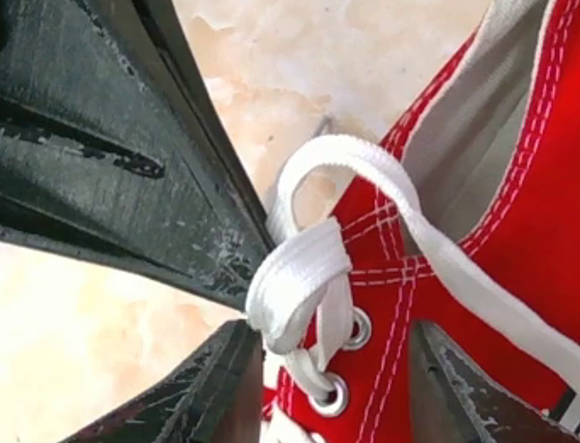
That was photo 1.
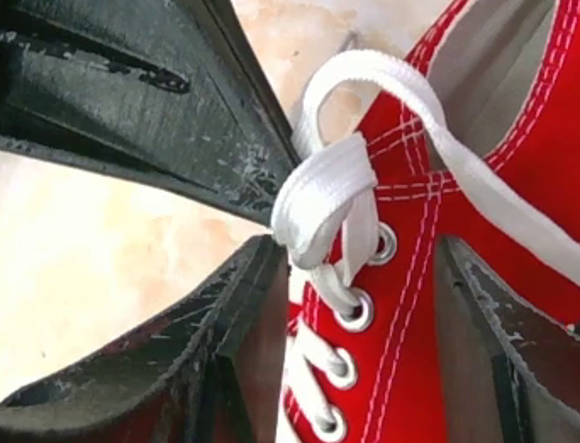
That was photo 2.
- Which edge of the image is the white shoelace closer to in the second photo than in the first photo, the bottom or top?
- top
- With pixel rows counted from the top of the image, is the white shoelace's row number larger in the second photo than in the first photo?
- no
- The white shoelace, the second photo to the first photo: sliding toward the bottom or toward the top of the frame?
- toward the bottom
